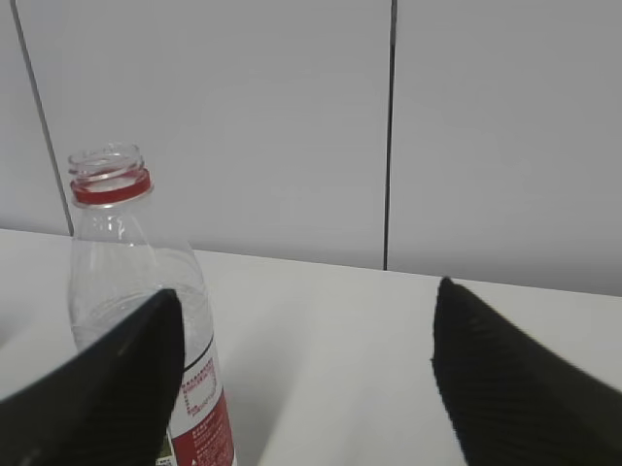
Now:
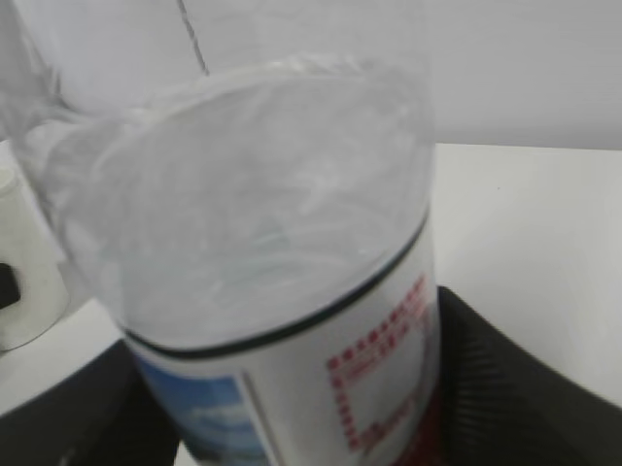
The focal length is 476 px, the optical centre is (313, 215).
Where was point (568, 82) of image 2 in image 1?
[309, 229]
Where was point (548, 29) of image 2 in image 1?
[297, 201]
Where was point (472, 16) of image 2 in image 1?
[257, 187]
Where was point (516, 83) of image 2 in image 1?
[283, 227]
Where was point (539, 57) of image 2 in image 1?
[294, 214]
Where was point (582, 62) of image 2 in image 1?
[316, 220]
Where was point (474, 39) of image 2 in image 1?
[258, 200]
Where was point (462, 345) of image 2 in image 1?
on the gripper
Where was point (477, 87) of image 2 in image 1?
[261, 227]
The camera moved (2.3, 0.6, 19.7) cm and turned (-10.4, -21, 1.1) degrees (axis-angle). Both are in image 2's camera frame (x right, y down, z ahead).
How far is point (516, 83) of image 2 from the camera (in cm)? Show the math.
Same point in image 1: (283, 227)
Lens distortion: small
With the camera's turn undone = (283, 227) rotated by (10.4, 21, -1.1) degrees = (463, 136)
Disparity in x = 463 - 516 = -53 px
Pixels from centre = 463 - 313 = 150 px
Depth = (focal length · move right - pixels from centre · move ahead) / disparity = (476 · 2.3 - 150 · 19.7) / (-53) = (1094.8 - 2955) / (-53) = -1860.2 / (-53) = 35.1 cm
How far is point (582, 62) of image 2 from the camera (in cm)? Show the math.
Same point in image 1: (316, 220)
Lens distortion: small
With the camera's turn undone = (316, 220) rotated by (10.4, 21, -1.1) degrees = (500, 127)
Disparity in x = 500 - 582 = -82 px
Pixels from centre = 500 - 313 = 187 px
Depth = (focal length · move right - pixels from centre · move ahead) / disparity = (476 · 2.3 - 187 · 19.7) / (-82) = (1094.8 - 3683.9) / (-82) = -2589.1 / (-82) = 31.6 cm
